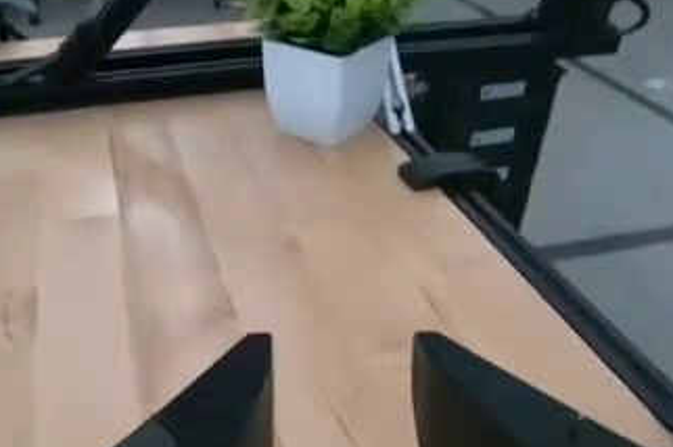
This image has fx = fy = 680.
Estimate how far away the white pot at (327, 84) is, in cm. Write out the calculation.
Physical size: about 8.1 cm
Edge pixels: (266, 91), (383, 91)
Size in the image = 383 - 266 = 117 px
Depth = focal length * physical size / size in the image = 680 * 8.1 / 117 = 47.1 cm
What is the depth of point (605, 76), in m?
2.867
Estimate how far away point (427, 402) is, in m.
0.095
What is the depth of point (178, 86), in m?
0.537
